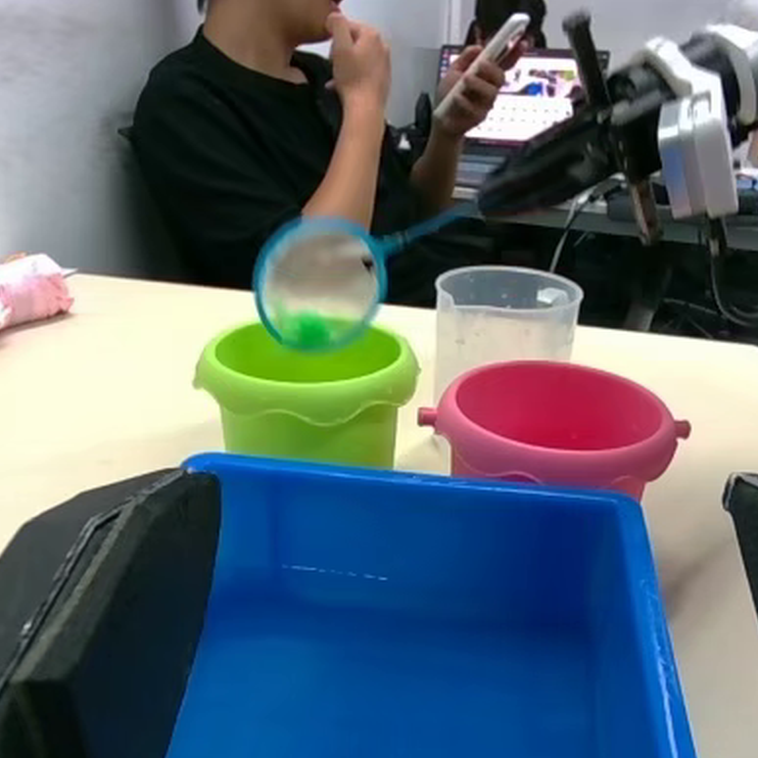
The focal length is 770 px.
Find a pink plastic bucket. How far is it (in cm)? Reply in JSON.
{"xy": [529, 420], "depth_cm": 43.7}
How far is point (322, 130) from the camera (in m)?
1.042
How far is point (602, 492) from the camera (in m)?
0.327
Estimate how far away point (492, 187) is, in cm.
41.1
